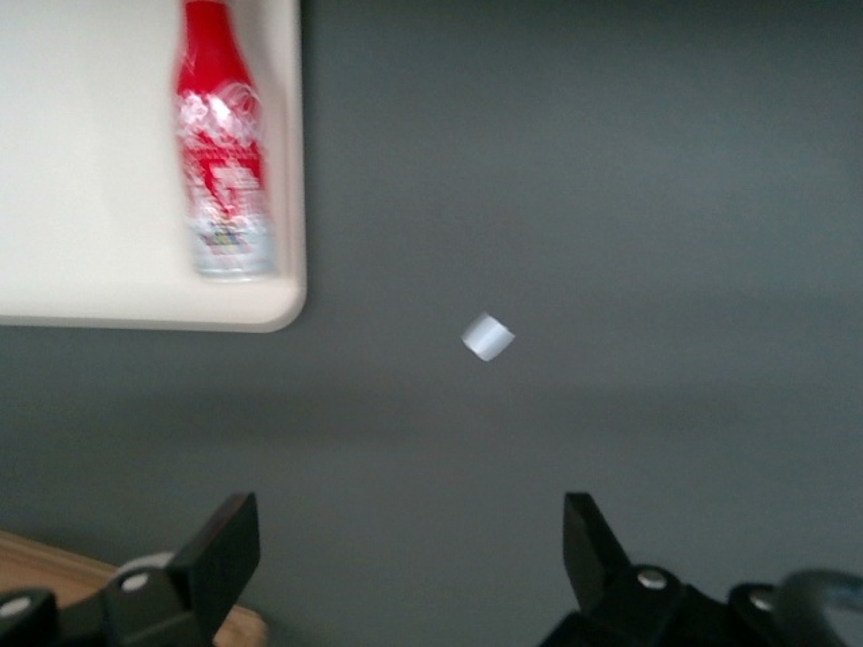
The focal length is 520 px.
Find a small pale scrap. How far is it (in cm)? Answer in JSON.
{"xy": [487, 339], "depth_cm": 39.6}
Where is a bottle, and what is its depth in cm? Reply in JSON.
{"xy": [221, 142], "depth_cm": 31.3}
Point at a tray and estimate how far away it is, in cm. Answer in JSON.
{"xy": [81, 202], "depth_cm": 36.2}
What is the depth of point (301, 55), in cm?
34.7
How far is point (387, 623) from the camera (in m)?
0.46
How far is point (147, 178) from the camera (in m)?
0.36
